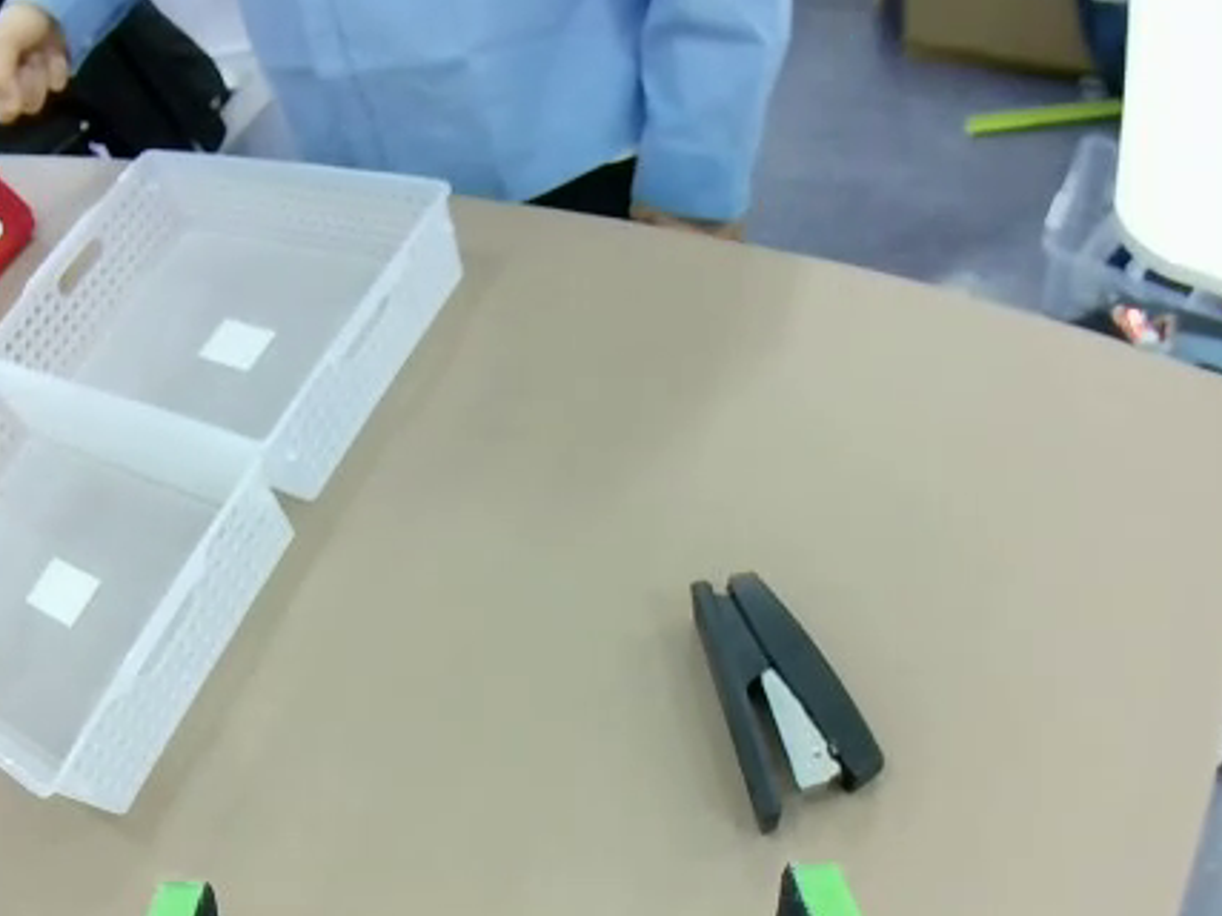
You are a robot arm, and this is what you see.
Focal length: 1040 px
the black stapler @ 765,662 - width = 53 millimetres
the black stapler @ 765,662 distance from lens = 466 millimetres
